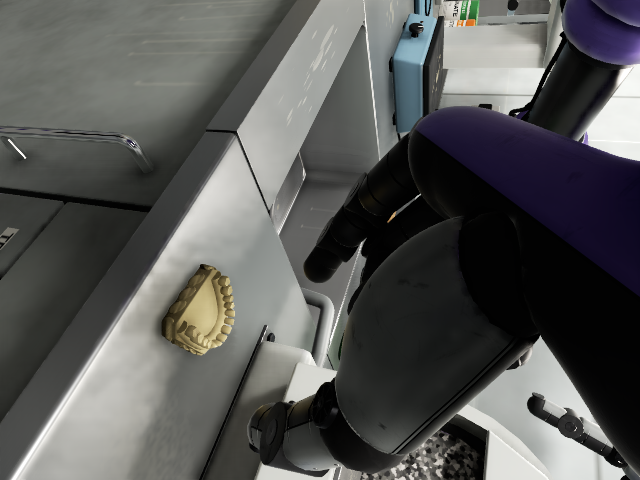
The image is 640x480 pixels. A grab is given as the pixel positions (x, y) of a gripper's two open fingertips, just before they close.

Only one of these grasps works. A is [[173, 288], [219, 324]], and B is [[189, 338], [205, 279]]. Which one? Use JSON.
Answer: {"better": "A", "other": "too_narrow"}

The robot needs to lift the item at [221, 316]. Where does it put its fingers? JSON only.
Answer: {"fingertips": [[183, 362], [211, 257]]}

